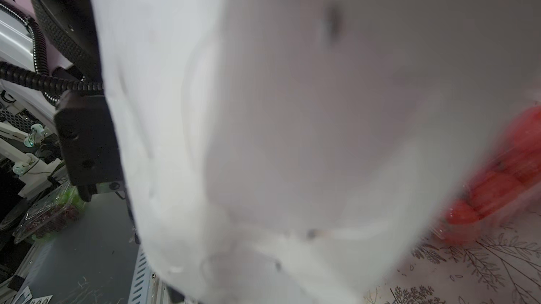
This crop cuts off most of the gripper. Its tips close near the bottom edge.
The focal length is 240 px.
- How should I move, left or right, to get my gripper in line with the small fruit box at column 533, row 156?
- Right, judging by the image.
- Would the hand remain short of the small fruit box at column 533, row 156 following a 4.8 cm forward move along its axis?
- yes
